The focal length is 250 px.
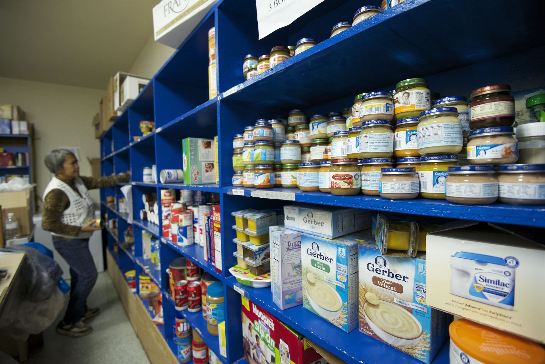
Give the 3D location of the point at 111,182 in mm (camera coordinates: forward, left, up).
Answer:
(3270, 2111, -4)

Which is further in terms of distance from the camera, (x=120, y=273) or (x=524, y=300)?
(x=120, y=273)

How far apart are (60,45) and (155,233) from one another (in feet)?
11.9

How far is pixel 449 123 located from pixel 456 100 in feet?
0.32

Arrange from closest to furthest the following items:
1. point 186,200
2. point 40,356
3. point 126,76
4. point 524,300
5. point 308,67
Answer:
point 524,300 < point 308,67 < point 186,200 < point 40,356 < point 126,76

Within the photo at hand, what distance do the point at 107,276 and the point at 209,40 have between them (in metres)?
4.72

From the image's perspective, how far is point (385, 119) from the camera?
678 millimetres

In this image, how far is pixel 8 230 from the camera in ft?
8.71

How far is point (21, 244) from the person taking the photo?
2293 mm

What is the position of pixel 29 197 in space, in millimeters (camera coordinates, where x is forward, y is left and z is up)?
(3324, 3247, -211)

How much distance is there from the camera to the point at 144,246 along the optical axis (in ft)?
8.86

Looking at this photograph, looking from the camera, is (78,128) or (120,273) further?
(78,128)

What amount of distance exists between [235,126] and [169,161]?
1.05 meters

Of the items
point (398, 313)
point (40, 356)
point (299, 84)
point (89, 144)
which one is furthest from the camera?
point (89, 144)

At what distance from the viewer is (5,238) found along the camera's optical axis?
244 centimetres

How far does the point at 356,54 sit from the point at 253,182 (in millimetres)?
596

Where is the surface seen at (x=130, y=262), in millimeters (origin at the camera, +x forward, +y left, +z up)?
(3762, 2141, -1209)

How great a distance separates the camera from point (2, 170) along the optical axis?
460cm

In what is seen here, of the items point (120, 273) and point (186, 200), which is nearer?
point (186, 200)

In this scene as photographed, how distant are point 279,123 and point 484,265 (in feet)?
2.79

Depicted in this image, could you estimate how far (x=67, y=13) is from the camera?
2.99 metres

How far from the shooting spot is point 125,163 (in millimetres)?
3877

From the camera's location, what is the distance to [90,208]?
3.07m
